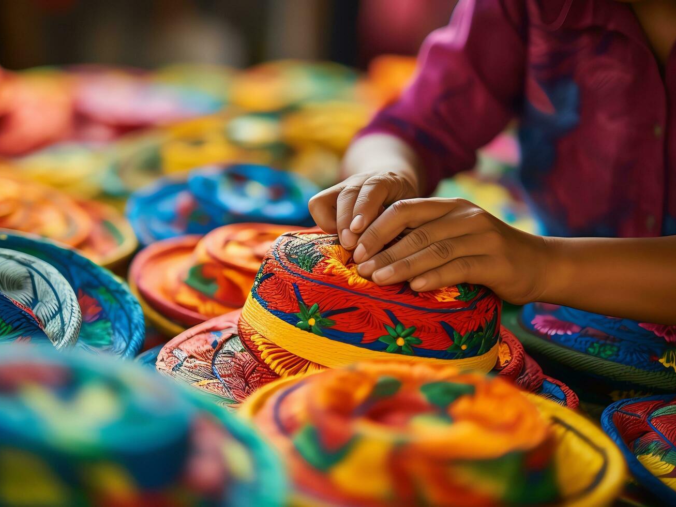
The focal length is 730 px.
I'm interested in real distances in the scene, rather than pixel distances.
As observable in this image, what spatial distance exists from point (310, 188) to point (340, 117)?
56 cm

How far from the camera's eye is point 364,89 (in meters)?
2.62

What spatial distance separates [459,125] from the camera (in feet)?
4.42

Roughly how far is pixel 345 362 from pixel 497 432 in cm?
29

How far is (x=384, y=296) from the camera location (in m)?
0.84

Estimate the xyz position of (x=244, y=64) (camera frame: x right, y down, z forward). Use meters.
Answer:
(-0.61, -1.25, 4.81)

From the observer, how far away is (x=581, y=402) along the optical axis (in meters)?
1.04

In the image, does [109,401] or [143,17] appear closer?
[109,401]

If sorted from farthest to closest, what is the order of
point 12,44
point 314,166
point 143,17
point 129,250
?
point 143,17
point 12,44
point 314,166
point 129,250

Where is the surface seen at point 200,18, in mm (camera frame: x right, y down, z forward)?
(-1126, -1923, 5953)

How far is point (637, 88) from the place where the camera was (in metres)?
1.11

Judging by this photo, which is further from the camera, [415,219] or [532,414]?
[415,219]

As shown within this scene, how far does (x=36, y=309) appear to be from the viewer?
0.92 metres

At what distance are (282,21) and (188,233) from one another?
3.13 metres

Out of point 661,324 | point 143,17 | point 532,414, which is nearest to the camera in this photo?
point 532,414

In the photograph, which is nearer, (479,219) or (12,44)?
(479,219)

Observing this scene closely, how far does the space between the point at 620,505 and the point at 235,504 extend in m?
0.48

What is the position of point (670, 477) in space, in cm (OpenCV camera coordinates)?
(36, 24, 81)

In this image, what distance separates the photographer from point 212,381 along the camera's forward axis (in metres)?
0.89

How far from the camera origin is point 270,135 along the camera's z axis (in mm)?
1951

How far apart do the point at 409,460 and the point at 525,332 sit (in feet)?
2.16

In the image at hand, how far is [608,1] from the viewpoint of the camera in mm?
1115

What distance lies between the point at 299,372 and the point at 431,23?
2.85 meters
